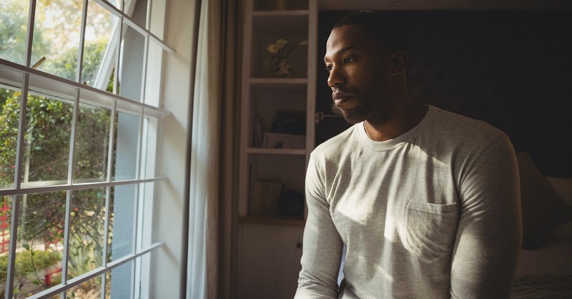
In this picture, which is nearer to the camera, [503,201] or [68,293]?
[503,201]

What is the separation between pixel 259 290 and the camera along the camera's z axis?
227cm

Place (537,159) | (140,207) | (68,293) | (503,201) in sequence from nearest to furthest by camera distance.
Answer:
(503,201)
(68,293)
(140,207)
(537,159)

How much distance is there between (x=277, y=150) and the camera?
89.7 inches

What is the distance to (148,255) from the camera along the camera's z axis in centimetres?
175

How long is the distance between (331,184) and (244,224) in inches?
50.0

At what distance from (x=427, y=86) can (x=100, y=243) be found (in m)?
2.34

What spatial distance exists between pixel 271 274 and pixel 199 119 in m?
1.19

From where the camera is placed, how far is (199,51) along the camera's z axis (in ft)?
5.90

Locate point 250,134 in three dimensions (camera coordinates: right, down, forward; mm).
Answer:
(-253, -110, 2375)

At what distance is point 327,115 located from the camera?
252cm

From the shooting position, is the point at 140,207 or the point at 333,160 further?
the point at 140,207

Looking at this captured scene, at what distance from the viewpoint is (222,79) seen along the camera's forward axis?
191cm

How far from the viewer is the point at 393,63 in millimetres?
1086

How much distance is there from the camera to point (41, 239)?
1116 mm

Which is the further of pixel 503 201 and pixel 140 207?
pixel 140 207

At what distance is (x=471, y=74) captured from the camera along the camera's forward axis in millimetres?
2502

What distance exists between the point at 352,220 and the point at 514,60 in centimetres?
222

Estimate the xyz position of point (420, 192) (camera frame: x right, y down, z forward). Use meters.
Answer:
(0.40, 0.13, 0.98)

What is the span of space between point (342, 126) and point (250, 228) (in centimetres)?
104

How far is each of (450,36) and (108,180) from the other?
251cm

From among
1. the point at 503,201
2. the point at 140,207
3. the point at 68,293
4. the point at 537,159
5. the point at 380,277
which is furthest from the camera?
the point at 537,159

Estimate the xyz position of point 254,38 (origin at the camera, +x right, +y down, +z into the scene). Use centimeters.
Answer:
(-24, -83, 251)
